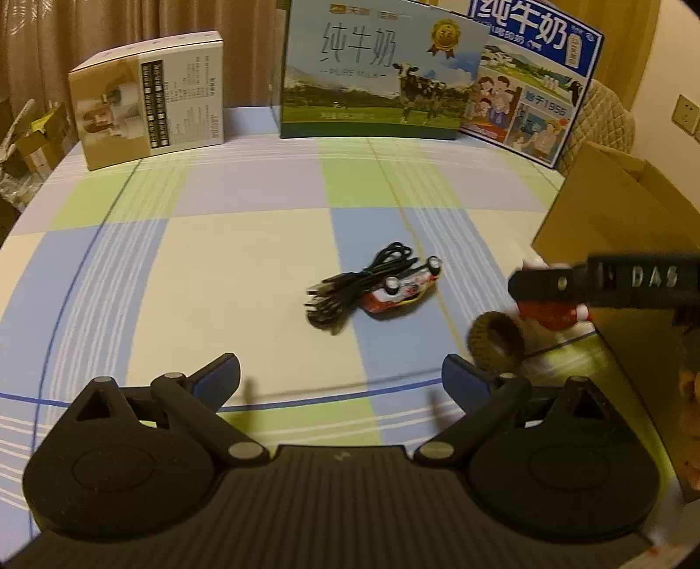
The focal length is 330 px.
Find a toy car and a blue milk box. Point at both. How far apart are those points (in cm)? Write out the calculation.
Toy car: at (402, 289), depth ~ 20.0 cm
Blue milk box: at (372, 68), depth ~ 33.4 cm
Difference across the image ~ 26.0 cm
Depth difference = 33.4 - 20.0 = 13.4 cm
Straight-line distance = sqrt(difference across the image**2 + depth difference**2) = sqrt(26.0**2 + 13.4**2) = 29.2 cm
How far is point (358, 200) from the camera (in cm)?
30.3
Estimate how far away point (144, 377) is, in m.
0.161
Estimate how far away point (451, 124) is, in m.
0.429
